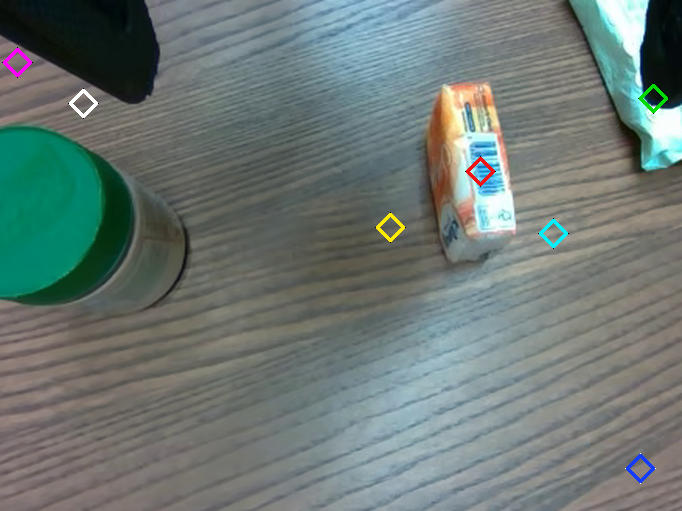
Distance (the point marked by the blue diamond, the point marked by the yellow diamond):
0.178 m
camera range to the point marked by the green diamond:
0.087 m
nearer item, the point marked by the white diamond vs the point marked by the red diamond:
the point marked by the red diamond
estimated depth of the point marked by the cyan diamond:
0.263 m
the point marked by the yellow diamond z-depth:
0.270 m
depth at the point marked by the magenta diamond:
0.303 m
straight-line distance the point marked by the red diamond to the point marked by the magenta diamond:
0.265 m
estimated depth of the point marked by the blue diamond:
0.237 m
